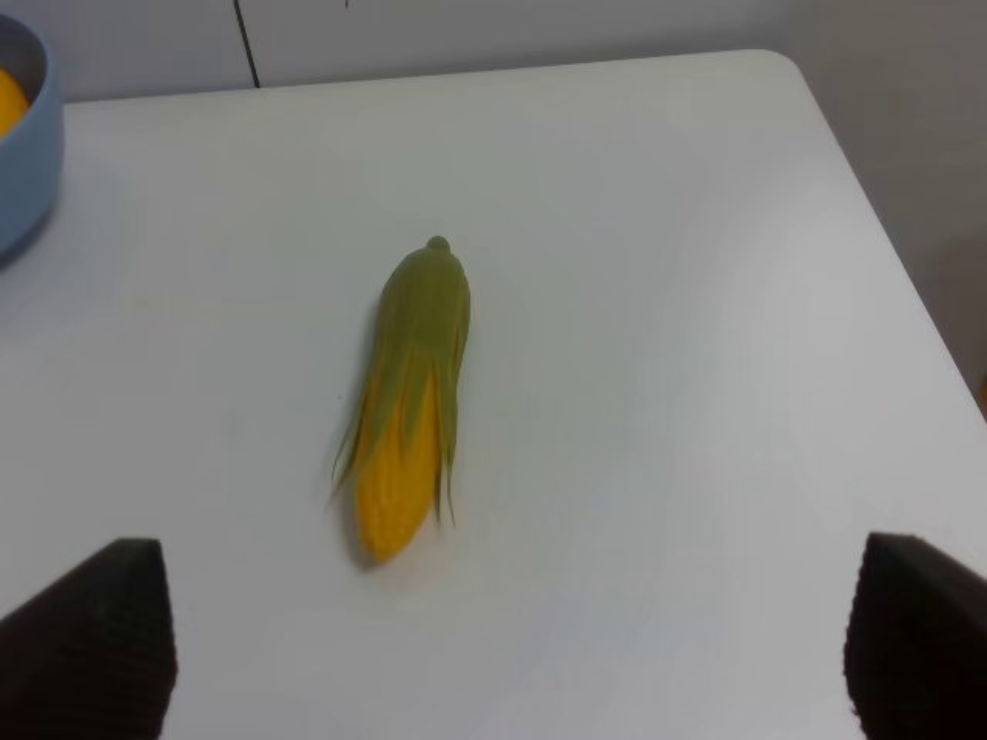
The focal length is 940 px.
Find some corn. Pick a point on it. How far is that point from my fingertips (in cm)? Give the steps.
Where the fingertips would meet: at (515, 604), depth ≈ 12.0 cm
Corn: at (409, 407), depth ≈ 44.4 cm
Ahead = object depth − fingertip depth = 44.4 − 12.0 = 32.4 cm
Right of the fingertips ≈ -4.4 cm
Down from the fingertips ≈ -1.2 cm
Distance = √(ahead² + right² + down²) = √(32.4² + (-4.4)² + (-1.2)²) = 32.7 cm
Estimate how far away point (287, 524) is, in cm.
45.1
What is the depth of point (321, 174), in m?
0.622
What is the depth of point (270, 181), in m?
0.618
